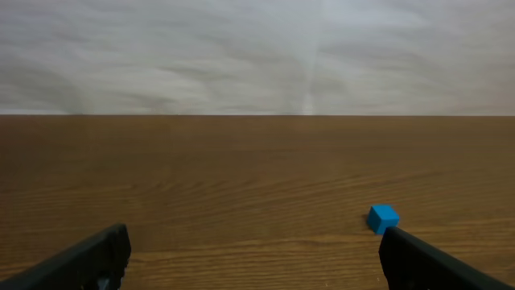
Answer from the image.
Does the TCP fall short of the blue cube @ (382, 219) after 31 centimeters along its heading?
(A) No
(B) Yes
(A) No
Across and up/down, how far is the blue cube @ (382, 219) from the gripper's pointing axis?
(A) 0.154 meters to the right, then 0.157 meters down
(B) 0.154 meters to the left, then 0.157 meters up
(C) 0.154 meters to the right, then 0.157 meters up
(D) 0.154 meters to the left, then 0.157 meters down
(A) 0.154 meters to the right, then 0.157 meters down
